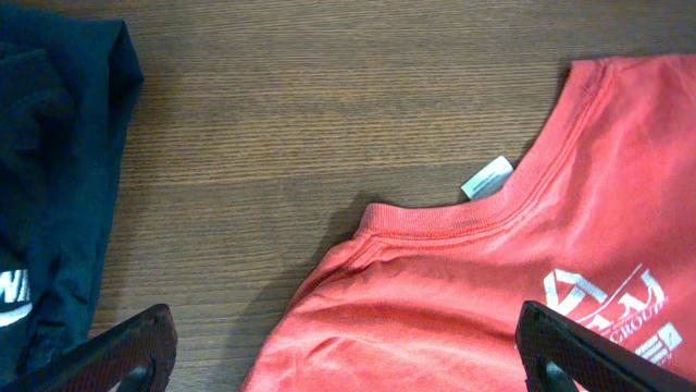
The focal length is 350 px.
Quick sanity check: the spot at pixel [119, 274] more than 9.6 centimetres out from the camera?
Yes.
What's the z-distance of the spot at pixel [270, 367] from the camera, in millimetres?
197 millimetres.
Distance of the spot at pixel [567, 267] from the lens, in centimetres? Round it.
22 centimetres.
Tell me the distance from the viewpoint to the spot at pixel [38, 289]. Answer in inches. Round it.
7 inches.
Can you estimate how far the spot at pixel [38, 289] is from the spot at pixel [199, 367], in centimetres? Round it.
9 centimetres.
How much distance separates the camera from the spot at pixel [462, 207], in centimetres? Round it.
21 centimetres.
